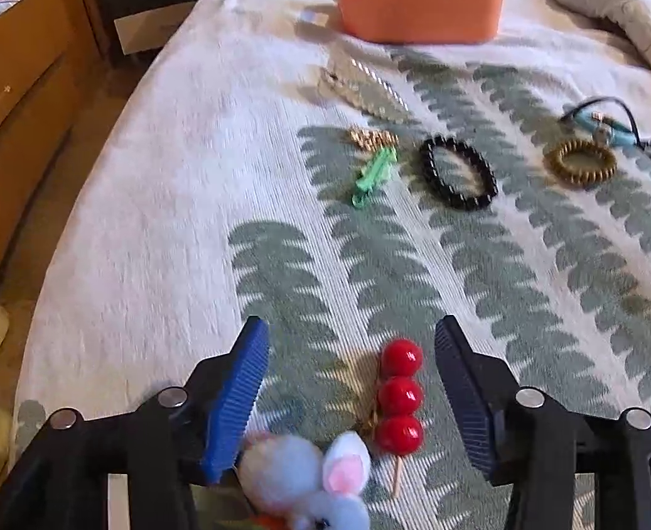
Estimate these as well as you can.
Along the viewing direction, how far away is the red three-bead stick @ [401, 395]?

6.2 in

Of the two, the orange bin @ [419, 4] and the green clip @ [375, 176], which is closest to the camera?

The green clip

What's the z-distance of the grey bunny pom-pom charm @ [318, 496] from the camera?

4.8 in

The grey bunny pom-pom charm @ [318, 496] to the orange bin @ [419, 4], how far?

16.9 in

How far does the red three-bead stick @ [401, 395] sit from the green clip @ [375, 176]?

6.0 in

